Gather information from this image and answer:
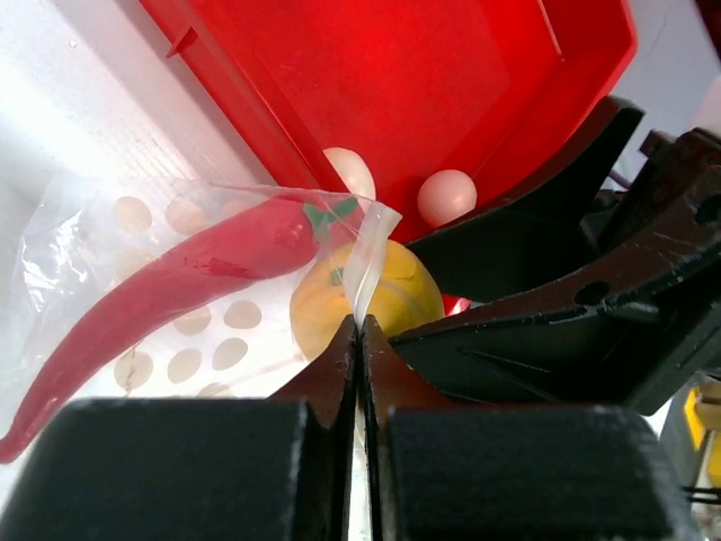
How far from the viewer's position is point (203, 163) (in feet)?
0.904

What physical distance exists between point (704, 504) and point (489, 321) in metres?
3.147

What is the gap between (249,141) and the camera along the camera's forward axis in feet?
0.933

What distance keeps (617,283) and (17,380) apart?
0.879 feet

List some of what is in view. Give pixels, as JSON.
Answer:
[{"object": "clear zip-top bag", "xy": [135, 242]}, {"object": "red chili pepper", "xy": [192, 271]}]

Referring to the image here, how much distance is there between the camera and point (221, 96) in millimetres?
268

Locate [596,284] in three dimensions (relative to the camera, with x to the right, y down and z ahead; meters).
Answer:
(0.063, 0.005, 0.118)

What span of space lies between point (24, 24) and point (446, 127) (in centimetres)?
31.0

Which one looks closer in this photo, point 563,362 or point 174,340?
point 563,362

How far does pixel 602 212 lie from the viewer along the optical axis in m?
0.181

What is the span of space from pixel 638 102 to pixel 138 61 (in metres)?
0.592

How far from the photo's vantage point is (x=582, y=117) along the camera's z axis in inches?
15.66

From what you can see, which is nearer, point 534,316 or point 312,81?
point 534,316

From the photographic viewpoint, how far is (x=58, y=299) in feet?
0.759

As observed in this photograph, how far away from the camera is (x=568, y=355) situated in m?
0.133

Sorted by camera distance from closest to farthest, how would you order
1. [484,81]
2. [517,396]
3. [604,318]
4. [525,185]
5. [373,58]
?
[604,318] → [517,396] → [525,185] → [373,58] → [484,81]

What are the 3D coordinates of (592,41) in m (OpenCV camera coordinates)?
(0.254, -0.250, 0.482)

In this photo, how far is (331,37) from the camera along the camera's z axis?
32.9cm
